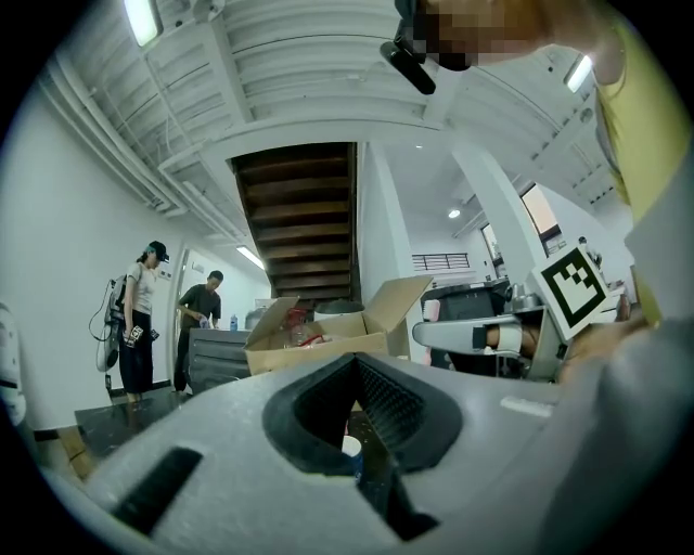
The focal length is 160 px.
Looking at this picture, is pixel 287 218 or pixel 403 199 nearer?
pixel 287 218

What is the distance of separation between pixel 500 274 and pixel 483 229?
2458 mm

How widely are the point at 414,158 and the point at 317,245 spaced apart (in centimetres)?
388.9

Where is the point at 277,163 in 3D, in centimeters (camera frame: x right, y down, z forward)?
(-74.3, -114.7, 139.2)

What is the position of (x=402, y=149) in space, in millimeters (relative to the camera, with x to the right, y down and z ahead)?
(1351, -3257, 3479)

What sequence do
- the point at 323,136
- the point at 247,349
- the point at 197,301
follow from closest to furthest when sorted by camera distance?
the point at 247,349, the point at 323,136, the point at 197,301

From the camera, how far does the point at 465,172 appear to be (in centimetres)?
117.9

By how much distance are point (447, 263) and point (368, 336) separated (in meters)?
8.06

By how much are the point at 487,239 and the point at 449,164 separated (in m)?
4.84

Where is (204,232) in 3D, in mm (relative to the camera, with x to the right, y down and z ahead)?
(-2528, -751, 2240)

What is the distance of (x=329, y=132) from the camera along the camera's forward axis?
3.671 feet

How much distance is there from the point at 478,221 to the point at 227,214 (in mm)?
8998

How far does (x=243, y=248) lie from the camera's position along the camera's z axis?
107.18 inches

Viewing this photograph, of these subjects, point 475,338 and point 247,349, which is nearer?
point 475,338

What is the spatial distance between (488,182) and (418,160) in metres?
3.82

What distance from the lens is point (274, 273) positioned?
7.297 feet

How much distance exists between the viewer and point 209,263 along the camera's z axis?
2.40 m

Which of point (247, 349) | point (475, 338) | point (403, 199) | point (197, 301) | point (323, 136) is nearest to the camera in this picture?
point (475, 338)

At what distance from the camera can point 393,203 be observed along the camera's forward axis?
1011 mm

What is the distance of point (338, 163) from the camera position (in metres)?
1.46

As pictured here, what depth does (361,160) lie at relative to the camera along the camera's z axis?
172.7 centimetres

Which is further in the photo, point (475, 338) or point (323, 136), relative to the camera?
point (323, 136)

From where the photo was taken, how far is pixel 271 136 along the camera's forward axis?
3.486 feet
